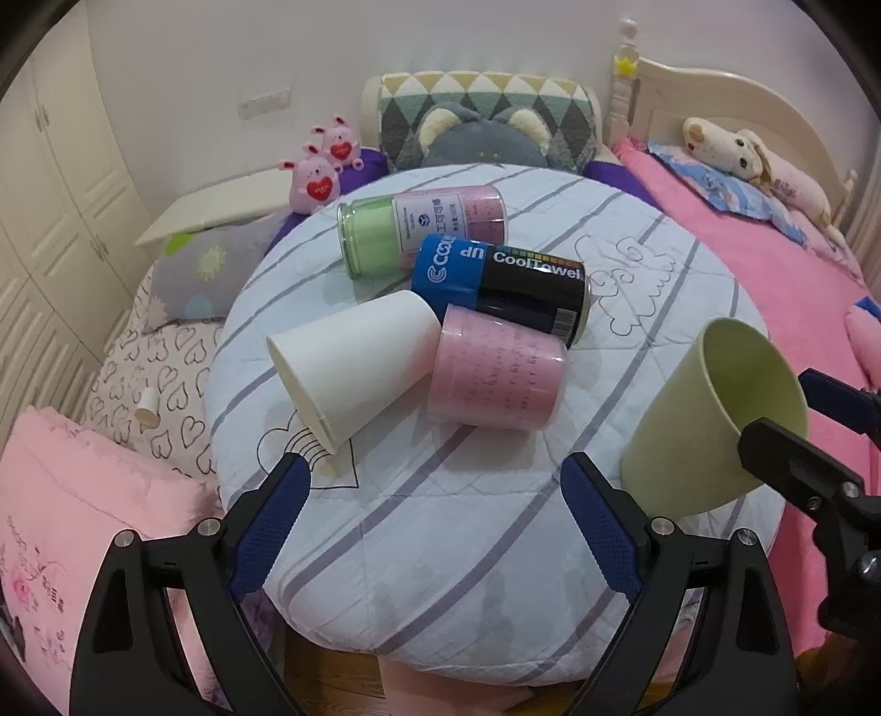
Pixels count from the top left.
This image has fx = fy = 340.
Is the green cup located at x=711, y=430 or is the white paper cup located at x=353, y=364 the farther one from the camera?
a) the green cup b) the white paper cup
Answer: b) the white paper cup
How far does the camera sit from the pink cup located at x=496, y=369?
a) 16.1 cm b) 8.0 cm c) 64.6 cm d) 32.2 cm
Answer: a) 16.1 cm
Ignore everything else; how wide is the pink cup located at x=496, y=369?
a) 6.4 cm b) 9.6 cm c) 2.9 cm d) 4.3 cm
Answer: a) 6.4 cm
